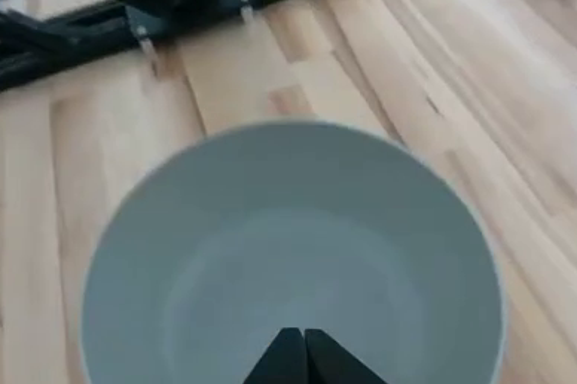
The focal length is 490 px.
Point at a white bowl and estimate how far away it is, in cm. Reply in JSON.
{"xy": [292, 226], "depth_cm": 23.1}
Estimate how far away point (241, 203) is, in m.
0.225
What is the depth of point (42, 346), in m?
0.334
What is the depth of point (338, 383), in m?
0.078
